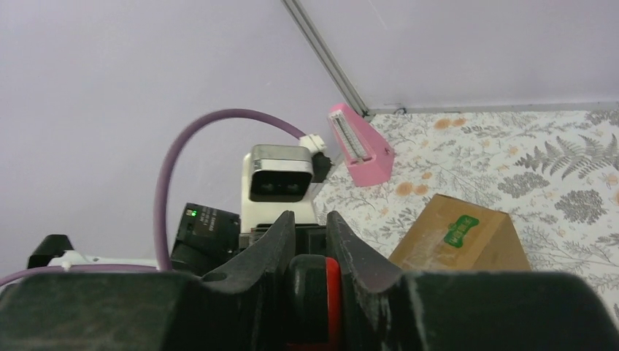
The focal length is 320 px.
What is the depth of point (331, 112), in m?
0.689
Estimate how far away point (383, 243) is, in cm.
63.0
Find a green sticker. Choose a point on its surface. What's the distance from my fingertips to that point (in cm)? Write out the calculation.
Where the fingertips would meet: at (310, 218), depth ≈ 14.9 cm
Green sticker: at (467, 222), depth ≈ 35.5 cm
Ahead = object depth - fingertip depth = 35.5 - 14.9 = 20.6 cm
Right of the fingertips ≈ 17.6 cm
Down from the fingertips ≈ 3.1 cm
Straight-line distance = √(ahead² + right² + down²) = √(20.6² + 17.6² + 3.1²) = 27.3 cm
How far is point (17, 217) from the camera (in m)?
0.576
